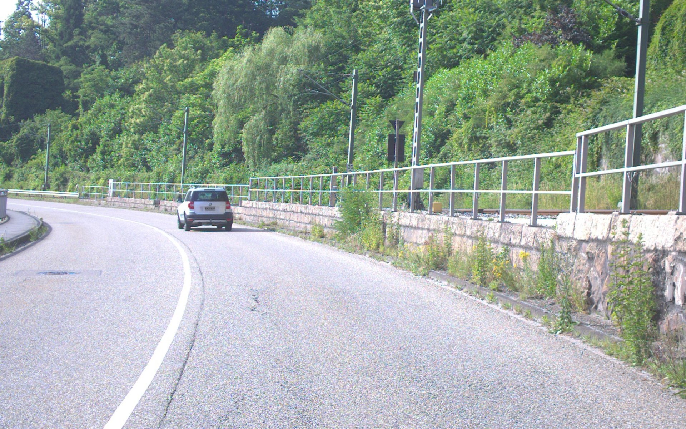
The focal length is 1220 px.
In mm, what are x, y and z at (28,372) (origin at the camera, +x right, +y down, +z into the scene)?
(-2660, 1370, 10425)

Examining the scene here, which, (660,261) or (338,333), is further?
(338,333)

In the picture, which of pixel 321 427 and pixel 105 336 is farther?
pixel 105 336

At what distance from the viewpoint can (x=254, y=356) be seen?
11.5m

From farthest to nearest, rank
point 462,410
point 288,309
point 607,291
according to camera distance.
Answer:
point 288,309 → point 607,291 → point 462,410

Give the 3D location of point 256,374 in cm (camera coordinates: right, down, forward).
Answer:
(-71, 137, 1030)

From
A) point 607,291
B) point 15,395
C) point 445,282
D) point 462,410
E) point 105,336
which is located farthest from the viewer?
point 445,282

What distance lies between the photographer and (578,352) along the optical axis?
11.6 m

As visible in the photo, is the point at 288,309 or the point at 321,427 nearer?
the point at 321,427

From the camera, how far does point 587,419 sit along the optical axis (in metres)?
8.33

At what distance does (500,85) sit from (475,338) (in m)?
45.1

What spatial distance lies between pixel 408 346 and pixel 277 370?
2023mm

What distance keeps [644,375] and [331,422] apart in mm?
3293

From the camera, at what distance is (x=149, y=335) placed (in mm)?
13019

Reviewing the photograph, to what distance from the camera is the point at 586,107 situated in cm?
4848

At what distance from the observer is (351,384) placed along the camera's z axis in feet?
32.0

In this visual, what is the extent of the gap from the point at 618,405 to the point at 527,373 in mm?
1647

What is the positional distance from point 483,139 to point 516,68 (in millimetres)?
3987

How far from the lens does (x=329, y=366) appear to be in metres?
10.8

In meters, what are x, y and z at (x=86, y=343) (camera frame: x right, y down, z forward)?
(-2.56, 1.34, 12.32)

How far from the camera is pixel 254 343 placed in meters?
12.4

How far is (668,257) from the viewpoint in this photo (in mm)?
11831

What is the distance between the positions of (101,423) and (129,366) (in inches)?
107
